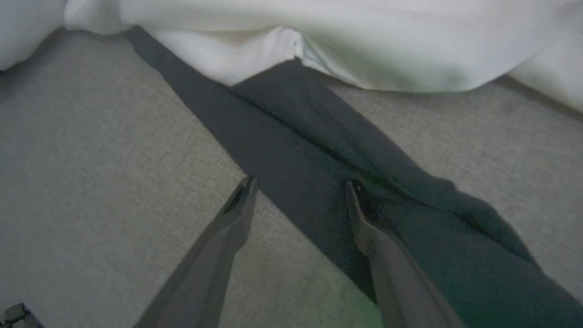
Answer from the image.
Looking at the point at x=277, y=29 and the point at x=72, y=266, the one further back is the point at x=72, y=266.
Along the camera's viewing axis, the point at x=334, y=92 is 112 mm out.
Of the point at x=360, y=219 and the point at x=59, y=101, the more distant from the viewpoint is the point at x=59, y=101.
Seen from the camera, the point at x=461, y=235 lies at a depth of 91 mm.
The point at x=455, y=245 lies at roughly 90 mm from the camera.
